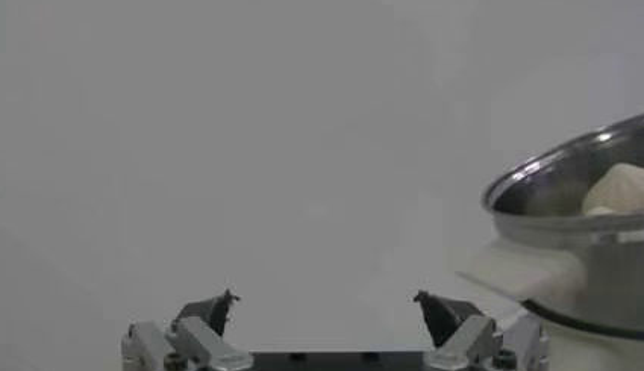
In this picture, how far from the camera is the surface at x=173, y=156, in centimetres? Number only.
57.7

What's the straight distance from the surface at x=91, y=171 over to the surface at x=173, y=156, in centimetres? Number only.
9.9

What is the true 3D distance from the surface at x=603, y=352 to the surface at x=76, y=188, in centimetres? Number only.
54.3

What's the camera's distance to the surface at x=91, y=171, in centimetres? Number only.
57.4

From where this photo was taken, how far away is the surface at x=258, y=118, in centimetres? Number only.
57.5

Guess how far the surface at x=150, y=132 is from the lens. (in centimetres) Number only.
57.1

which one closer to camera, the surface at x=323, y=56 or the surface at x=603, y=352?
surface at x=603, y=352

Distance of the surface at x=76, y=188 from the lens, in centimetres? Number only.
57.6

